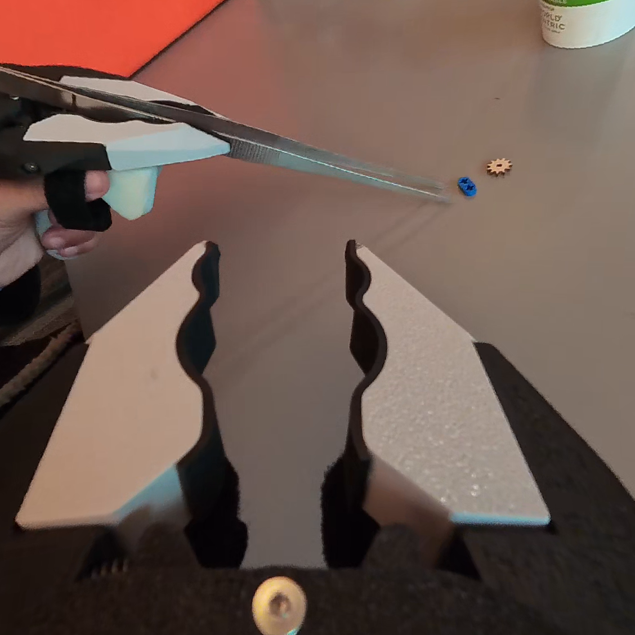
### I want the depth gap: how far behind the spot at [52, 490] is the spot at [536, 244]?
around 196 millimetres

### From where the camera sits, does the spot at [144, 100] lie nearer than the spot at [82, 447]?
no

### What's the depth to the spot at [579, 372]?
around 217 millimetres

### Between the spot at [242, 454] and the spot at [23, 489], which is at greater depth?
the spot at [242, 454]

